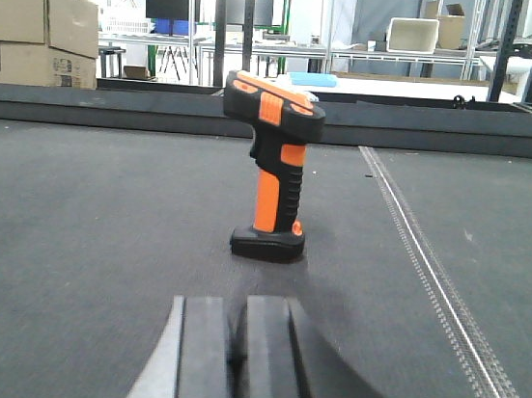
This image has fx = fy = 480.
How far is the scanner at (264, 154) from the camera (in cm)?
48.8
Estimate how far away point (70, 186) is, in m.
0.691
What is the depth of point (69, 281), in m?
0.446
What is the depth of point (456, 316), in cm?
42.2
